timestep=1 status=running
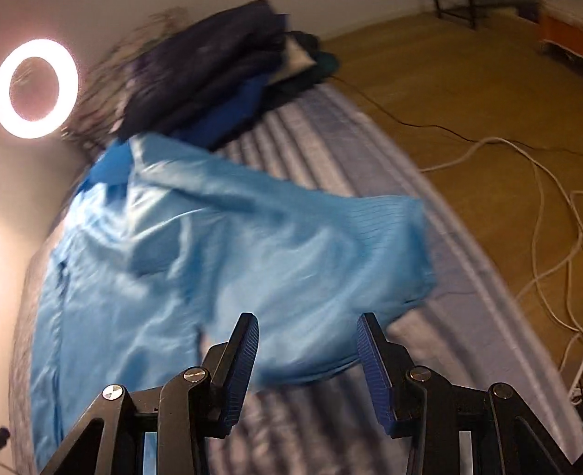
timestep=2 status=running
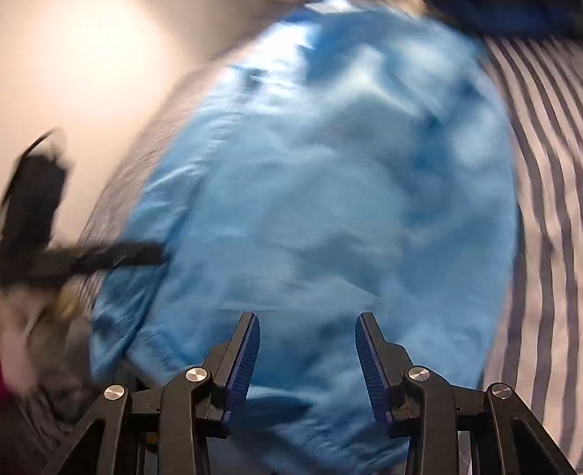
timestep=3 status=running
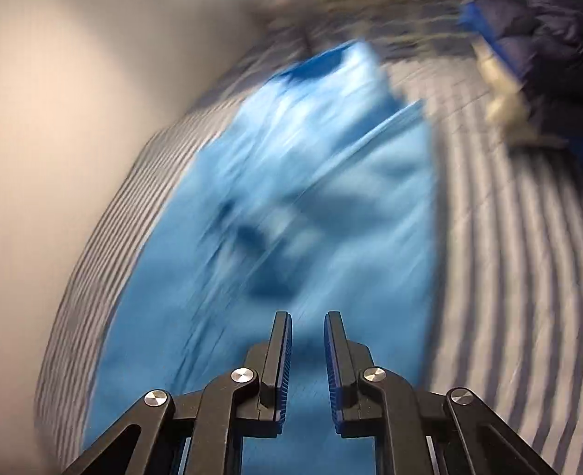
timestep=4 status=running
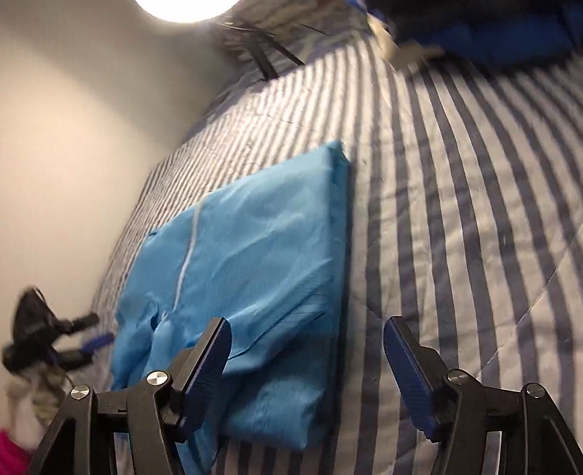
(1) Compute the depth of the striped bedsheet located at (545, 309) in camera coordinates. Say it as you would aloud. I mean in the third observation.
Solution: Thirteen centimetres
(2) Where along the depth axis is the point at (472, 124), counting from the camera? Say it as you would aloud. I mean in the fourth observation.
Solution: Nineteen centimetres
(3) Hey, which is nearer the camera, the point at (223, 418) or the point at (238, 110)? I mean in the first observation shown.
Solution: The point at (223, 418)
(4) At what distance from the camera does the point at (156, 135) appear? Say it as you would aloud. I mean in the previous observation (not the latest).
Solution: Sixty-one centimetres
